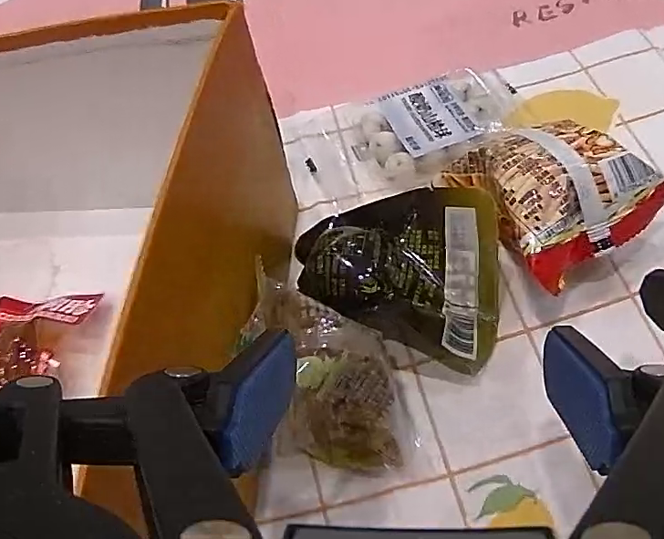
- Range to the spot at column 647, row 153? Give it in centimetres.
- Close to 30.8 centimetres.
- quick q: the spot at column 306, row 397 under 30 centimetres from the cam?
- yes
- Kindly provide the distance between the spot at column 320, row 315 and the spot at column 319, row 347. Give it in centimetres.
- About 1.4 centimetres, straight-line.
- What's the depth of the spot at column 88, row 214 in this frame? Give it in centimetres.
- The spot at column 88, row 214 sits about 34.5 centimetres away.
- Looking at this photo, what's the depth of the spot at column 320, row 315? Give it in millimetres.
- Its depth is about 231 millimetres.
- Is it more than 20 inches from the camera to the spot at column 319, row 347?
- no
